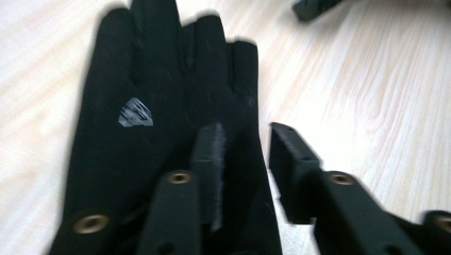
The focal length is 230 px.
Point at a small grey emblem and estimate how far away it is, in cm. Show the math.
Position in the image: (135, 113)
Edge pixels: (120, 112), (150, 112)
Span in the image = 150 - 120 = 30 px
True span ≈ 1.6 cm
Distance from the camera = focal length * true span / span in the image = 230 * 1.6 / 30 = 12.3 cm
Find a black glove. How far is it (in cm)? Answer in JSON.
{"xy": [160, 132], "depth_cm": 13.4}
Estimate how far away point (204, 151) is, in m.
0.079
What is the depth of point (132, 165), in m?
0.119
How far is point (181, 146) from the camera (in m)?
0.132
